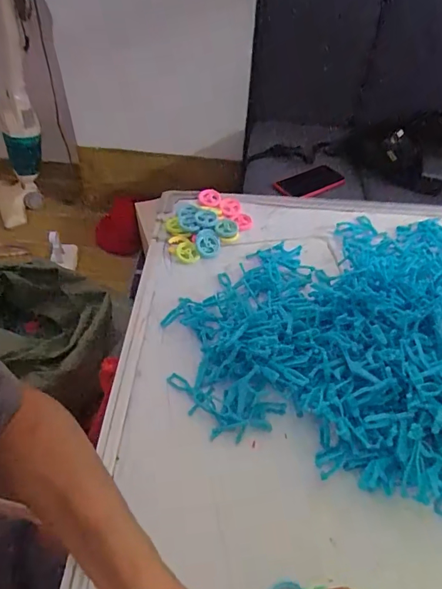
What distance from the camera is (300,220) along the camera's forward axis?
55.6 centimetres

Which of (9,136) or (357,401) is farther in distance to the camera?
(9,136)

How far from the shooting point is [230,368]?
1.260ft

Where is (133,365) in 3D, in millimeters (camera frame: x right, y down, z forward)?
(-84, 69, 414)

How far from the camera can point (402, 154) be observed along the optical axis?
3.263 feet

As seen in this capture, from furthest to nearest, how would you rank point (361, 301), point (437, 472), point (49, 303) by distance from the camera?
1. point (49, 303)
2. point (361, 301)
3. point (437, 472)

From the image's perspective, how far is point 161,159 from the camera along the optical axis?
1.242 m

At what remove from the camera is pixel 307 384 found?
0.367m

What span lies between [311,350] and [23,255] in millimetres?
1169

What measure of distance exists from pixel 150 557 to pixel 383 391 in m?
0.219

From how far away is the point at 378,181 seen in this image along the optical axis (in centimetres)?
105.2

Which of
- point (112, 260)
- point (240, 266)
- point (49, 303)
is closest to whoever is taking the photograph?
point (240, 266)

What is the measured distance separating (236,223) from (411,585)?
0.394 m

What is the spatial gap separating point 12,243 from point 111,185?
37.0 centimetres

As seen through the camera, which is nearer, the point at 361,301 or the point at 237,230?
the point at 361,301

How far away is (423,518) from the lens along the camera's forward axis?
1.078ft

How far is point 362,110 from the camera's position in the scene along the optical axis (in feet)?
2.932

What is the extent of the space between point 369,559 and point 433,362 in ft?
0.529

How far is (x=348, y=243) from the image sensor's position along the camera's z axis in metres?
0.535

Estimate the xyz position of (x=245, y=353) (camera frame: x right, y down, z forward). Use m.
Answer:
(0.022, 0.052, 0.378)

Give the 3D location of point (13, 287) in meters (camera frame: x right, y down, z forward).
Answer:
(-0.439, -0.016, 0.910)

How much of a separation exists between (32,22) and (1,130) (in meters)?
0.431

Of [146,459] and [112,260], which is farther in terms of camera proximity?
[112,260]
